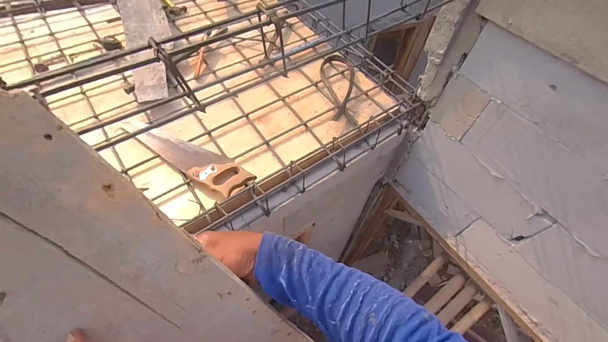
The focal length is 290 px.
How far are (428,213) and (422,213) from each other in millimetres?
27

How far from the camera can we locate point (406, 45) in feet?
7.24

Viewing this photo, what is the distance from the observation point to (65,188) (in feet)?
0.71

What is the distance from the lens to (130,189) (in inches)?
9.48

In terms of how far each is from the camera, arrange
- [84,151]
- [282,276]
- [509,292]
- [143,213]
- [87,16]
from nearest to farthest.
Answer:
1. [84,151]
2. [143,213]
3. [282,276]
4. [509,292]
5. [87,16]

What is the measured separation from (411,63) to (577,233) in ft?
5.78

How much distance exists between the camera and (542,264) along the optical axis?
0.93 m

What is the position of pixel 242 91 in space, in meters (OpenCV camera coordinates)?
(-0.241, -0.312, 1.126)

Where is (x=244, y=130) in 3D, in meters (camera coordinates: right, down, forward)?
(-0.212, -0.143, 1.017)

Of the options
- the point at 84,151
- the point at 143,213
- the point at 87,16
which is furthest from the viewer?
the point at 87,16

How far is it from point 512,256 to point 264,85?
43.70 inches

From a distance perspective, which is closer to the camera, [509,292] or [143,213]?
[143,213]

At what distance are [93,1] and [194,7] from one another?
1.486ft

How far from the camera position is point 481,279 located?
1.17 meters

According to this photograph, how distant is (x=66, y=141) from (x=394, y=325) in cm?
35.1

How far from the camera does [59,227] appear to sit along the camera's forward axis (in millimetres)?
225

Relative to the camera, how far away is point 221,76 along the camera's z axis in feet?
3.88

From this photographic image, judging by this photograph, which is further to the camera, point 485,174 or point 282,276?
point 485,174

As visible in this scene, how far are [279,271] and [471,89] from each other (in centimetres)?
82.3

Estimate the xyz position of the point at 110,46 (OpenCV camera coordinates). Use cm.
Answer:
(-78.6, -50.5, 116.4)

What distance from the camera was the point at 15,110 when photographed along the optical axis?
0.19 m

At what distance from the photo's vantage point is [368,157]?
3.571 ft

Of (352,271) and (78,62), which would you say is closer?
(352,271)
